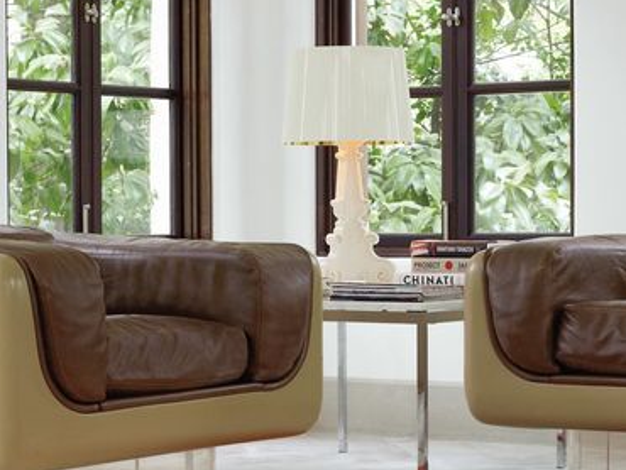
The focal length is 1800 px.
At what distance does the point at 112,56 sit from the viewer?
6.42 metres

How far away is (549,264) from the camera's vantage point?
466 cm

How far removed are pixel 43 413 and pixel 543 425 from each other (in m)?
1.48

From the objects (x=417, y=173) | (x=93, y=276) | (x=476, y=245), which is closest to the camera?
(x=93, y=276)

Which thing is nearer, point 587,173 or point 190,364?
point 190,364

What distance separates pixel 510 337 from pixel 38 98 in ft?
7.04

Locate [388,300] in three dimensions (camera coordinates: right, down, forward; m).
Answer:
(0.21, 0.19, 5.16)

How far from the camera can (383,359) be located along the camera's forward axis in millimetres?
6538

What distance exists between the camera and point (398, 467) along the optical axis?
18.0 feet

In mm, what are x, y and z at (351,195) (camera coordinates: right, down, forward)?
(120, -126, 5703)

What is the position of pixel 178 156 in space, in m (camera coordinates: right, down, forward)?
(-0.50, -0.29, 6.69)

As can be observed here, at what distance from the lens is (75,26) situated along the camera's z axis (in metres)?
6.23

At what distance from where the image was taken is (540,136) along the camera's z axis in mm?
6360

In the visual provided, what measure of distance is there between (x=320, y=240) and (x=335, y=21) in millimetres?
826

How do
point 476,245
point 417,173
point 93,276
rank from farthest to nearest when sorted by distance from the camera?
point 417,173
point 476,245
point 93,276

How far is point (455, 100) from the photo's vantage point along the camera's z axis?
257 inches

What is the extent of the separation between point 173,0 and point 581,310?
103 inches

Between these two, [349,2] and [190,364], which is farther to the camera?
[349,2]

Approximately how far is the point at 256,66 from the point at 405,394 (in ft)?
4.45

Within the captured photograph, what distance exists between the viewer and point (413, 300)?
5132 mm

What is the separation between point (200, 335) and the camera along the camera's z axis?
4.16 metres

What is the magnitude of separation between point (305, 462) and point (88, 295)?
1.99 meters

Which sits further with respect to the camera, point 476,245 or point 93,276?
point 476,245
